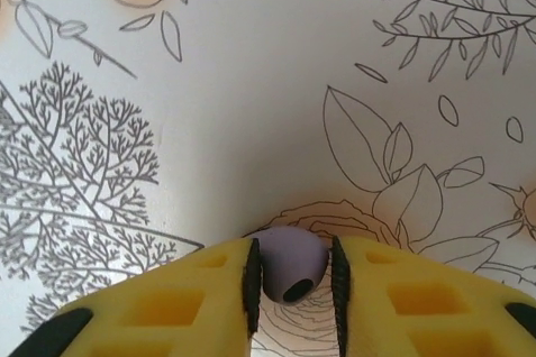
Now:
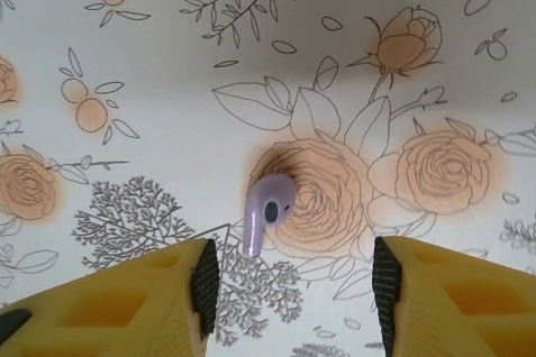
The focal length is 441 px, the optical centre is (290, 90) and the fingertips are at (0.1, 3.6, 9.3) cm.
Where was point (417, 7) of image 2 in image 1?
out of view
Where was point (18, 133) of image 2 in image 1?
out of view
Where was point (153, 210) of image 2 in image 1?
[113, 159]
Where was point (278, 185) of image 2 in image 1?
[308, 248]
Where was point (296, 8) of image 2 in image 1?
[496, 84]
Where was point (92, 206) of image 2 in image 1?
[26, 89]
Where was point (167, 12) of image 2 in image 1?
out of view
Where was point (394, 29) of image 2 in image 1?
out of view
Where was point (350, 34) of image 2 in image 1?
[521, 155]
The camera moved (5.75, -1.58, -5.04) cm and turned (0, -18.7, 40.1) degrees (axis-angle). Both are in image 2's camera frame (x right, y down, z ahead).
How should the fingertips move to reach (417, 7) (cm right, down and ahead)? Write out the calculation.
In image 1: out of view, so can't triangulate
Estimated depth ~ 12.1 cm
Right of the camera = (x - centre x) * depth / focal length = (417 - 290) * 12.1 / 441 = 3.5 cm
Down from the camera = (y - centre y) * depth / focal length = (7 - 90) * 12.1 / 441 = -2.3 cm
From the fingertips = (right, down, depth) - fingertips = (3.5, -2.3, 12.1) - (0.1, 3.6, 9.3) = (3.4, -5.9, 2.8) cm
Between the fingers? no
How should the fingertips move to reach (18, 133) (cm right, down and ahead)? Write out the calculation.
In image 1: out of view, so can't triangulate
Estimated depth ~ 15.6 cm
Right of the camera ~ -9.8 cm
Down from the camera ~ 1.5 cm
From the fingertips = (right, down, depth) - fingertips = (-9.8, 1.5, 15.6) - (0.1, 3.6, 9.3) = (-9.9, -2.1, 6.3) cm
Between the fingers? no
